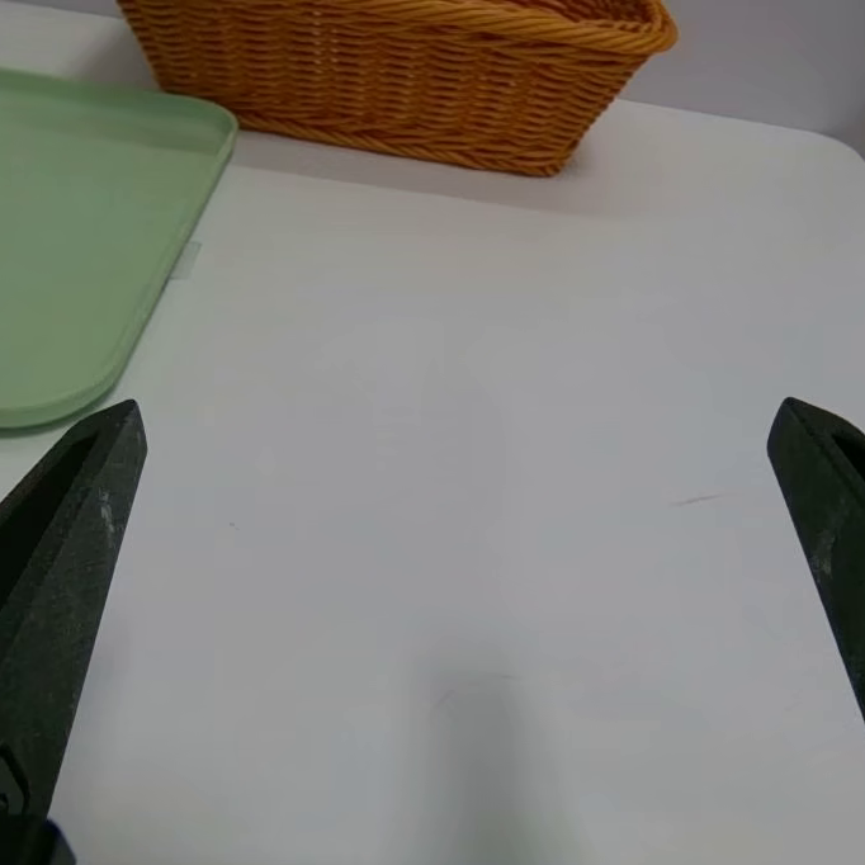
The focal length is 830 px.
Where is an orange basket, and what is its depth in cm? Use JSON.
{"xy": [469, 84], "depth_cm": 40.8}
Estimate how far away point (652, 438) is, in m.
0.30
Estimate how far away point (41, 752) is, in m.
0.08
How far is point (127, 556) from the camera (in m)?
0.23
